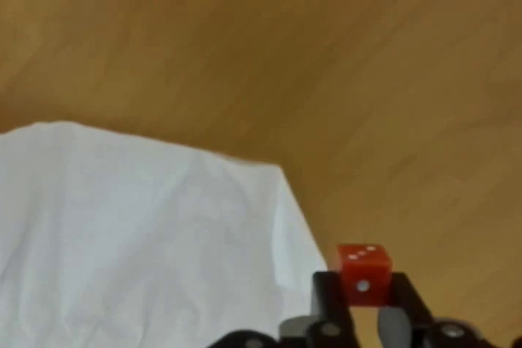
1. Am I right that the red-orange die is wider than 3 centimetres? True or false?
False.
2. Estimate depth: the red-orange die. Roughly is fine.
16 centimetres.
